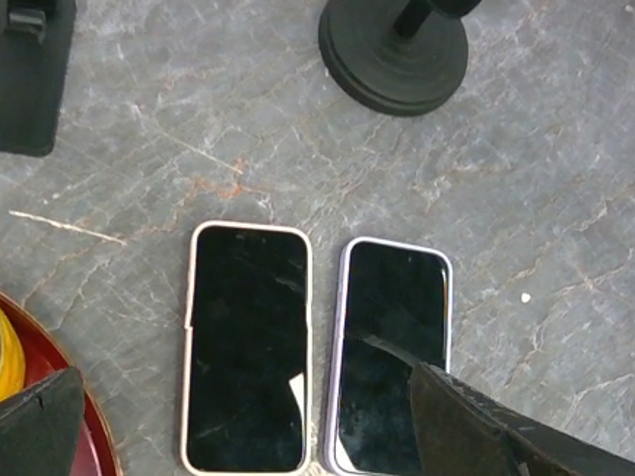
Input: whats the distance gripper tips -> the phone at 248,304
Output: 19.5 centimeters
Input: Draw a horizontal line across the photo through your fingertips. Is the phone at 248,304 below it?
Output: no
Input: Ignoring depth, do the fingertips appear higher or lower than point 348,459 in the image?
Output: higher
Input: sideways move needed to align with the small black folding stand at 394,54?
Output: right by 10.3 centimeters
